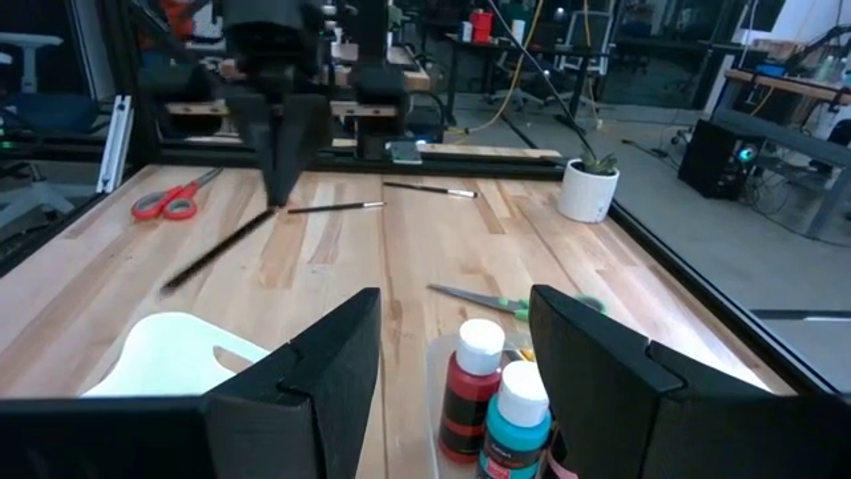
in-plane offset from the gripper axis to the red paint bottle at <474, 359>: 0.7 inches to the right, 3.7 inches down.
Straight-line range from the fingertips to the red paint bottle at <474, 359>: 5.7 inches.
